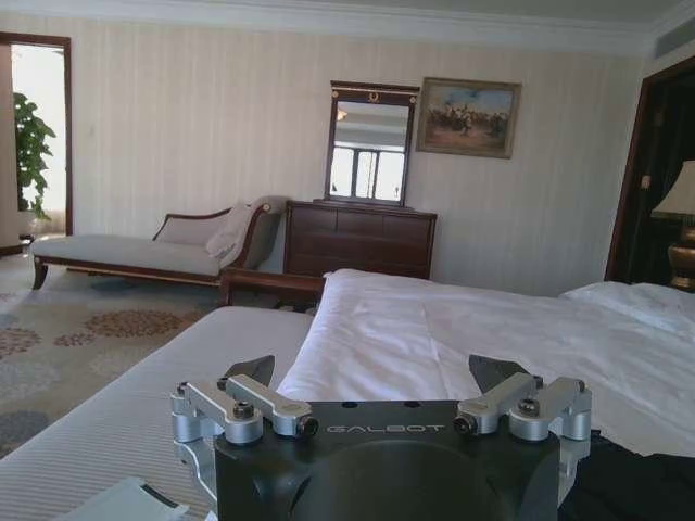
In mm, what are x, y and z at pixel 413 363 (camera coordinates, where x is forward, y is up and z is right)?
(907, -206, 138)

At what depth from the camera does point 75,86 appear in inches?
147.96

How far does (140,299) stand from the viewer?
11.004ft

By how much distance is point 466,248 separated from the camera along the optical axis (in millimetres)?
3760

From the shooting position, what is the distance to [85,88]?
3.76 m

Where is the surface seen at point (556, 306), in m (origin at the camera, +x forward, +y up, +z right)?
(1.652, -0.159, 0.808)

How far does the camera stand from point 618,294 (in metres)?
1.72

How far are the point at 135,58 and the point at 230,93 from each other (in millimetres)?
890

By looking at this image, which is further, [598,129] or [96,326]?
[598,129]

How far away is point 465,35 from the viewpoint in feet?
11.47

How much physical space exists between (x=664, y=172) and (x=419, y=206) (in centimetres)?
190.2

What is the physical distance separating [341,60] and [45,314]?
293.8cm

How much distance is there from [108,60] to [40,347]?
268.6 centimetres

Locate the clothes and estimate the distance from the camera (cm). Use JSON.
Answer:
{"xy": [640, 486], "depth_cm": 49.8}

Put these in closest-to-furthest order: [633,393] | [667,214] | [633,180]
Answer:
[633,393]
[667,214]
[633,180]

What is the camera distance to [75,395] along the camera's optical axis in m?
1.84

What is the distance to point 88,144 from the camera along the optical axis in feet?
12.58

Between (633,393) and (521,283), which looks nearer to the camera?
(633,393)
